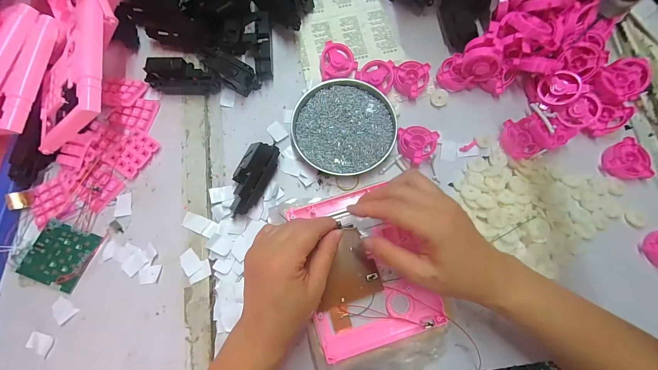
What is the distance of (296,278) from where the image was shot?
0.791 feet

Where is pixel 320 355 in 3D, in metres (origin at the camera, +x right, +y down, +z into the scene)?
(-0.008, 0.174, 0.296)

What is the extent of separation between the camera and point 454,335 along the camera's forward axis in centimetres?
32.9

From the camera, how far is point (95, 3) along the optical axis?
0.349 metres

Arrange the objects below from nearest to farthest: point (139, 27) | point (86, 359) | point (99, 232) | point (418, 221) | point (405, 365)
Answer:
1. point (418, 221)
2. point (405, 365)
3. point (86, 359)
4. point (99, 232)
5. point (139, 27)

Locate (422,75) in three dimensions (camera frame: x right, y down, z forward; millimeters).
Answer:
(133, -155, 409)

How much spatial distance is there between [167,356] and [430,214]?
0.329m

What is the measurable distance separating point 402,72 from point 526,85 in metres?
0.174

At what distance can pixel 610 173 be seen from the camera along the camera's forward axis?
0.376m

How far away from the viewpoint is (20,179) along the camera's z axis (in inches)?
14.56

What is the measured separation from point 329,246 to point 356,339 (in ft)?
0.382

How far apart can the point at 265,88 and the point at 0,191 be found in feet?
1.187

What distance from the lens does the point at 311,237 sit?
25.0 cm

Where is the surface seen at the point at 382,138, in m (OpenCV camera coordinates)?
(0.069, -0.060, 0.377)

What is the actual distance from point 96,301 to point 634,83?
73.0 centimetres

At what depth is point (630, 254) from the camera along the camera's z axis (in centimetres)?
34.5

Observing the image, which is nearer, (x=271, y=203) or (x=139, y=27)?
(x=271, y=203)

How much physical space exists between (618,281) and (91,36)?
26.81 inches

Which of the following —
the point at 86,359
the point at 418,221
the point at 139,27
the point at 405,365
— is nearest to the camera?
the point at 418,221

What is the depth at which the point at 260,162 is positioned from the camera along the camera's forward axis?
36.6cm

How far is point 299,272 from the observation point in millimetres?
244

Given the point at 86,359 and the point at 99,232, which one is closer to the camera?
the point at 86,359

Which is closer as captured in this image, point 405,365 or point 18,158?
point 405,365
